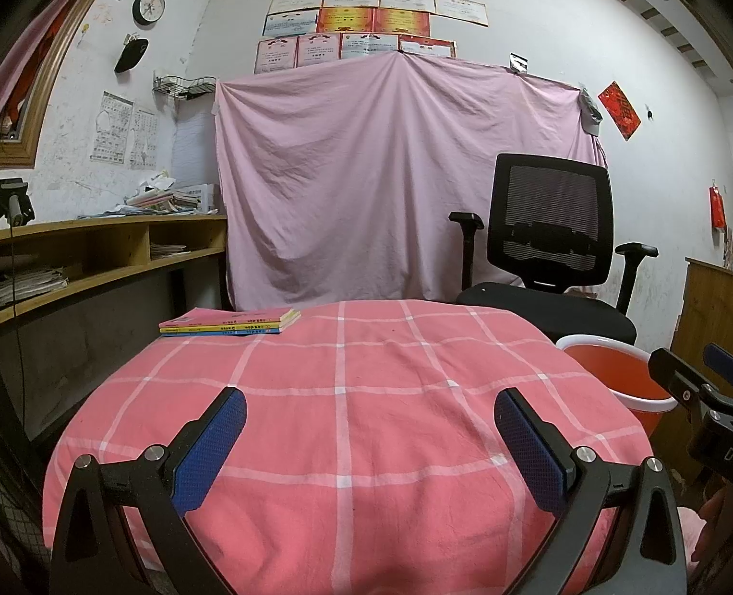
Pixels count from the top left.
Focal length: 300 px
[request] Give me the depth of the pink checked tablecloth @ (366, 366). Use millimetres. No need to be exact. Tell me briefly.
[reply] Approximately 298 millimetres.
[request] Where along the depth axis is the spot at pixel (403, 390), counting from the camera (millimetres)? No need to be exact. Tell me briefly.
[reply] 257 millimetres or so.
[request] distance from the pink checked tablecloth @ (366, 366) to the pink sheet @ (395, 184) (millimetres)? No need to be exact. Tell me briefly.
[reply] Looks like 977 millimetres.
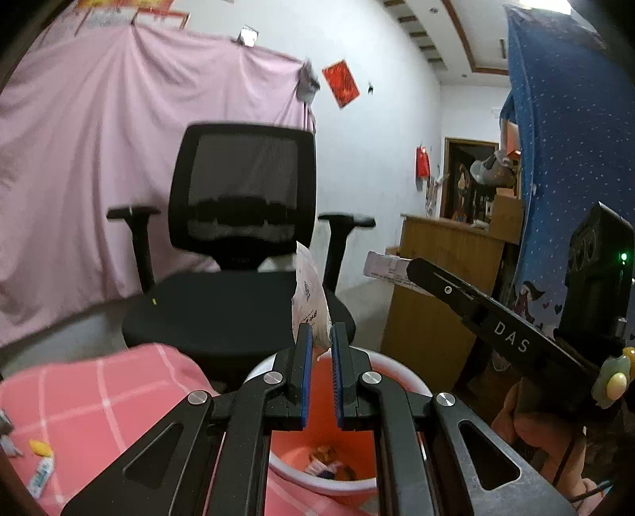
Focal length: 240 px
[request] Give me the depth of the red bin @ (397, 365). Use millimetres. No need to be exact. Tell me briefly.
[reply] Approximately 377 millimetres.
[request] Where along the depth axis is the spot at pixel (522, 225), counting from the camera (millimetres)? No need to be exact. Tell me briefly.
[reply] 560 millimetres or so.
[request] distance from the spot at pixel (242, 139) to the red bin @ (397, 365) (millimetres)? No need to be exact. Tell me briefly.
[reply] Looks like 759 millimetres.
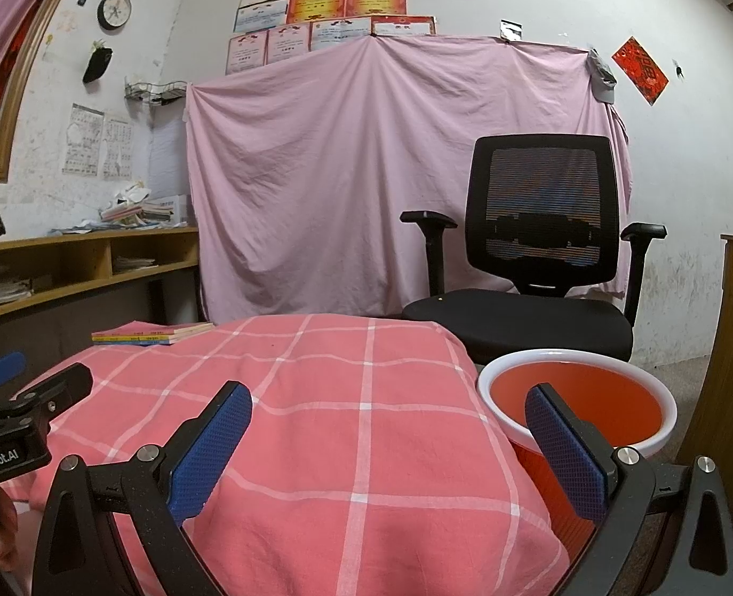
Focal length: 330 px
[request] Give me the depth of the spot at pixel (220, 42). Use millimetres. No need to be exact. Tell me briefly.
[reply] Approximately 1082 millimetres.
[request] Where along the depth axis is the spot at pixel (368, 569), counting from the camera (millimetres)? No need to be exact. Tell me briefly.
[reply] 121 millimetres or so.
[request] distance from the spot at pixel (368, 569) to the spot at pixel (220, 42) (millimetres)? No need to be exact. Tell me briefly.
[reply] Looks like 1786 millimetres.
